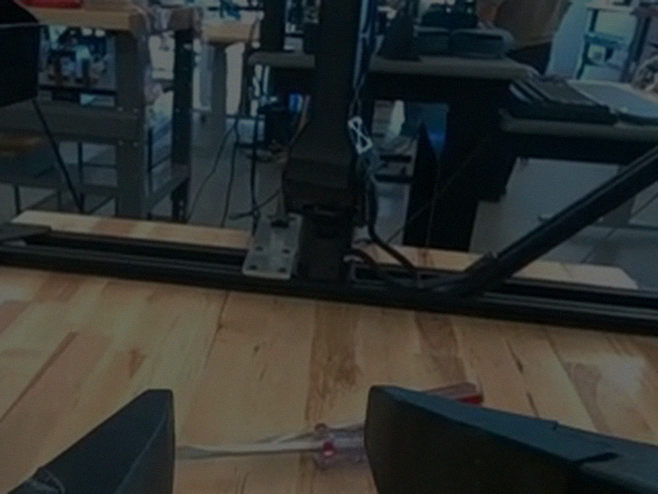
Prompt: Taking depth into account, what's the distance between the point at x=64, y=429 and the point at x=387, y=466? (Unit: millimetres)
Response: 414

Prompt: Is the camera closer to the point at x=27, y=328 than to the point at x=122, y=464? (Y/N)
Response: N.

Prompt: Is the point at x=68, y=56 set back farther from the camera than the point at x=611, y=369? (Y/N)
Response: Y.

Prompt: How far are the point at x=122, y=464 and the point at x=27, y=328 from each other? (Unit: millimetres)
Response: 563

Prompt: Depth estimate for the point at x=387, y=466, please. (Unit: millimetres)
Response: 98

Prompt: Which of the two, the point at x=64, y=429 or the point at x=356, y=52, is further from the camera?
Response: point at x=356, y=52

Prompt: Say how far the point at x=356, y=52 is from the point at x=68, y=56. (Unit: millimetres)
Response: 2140

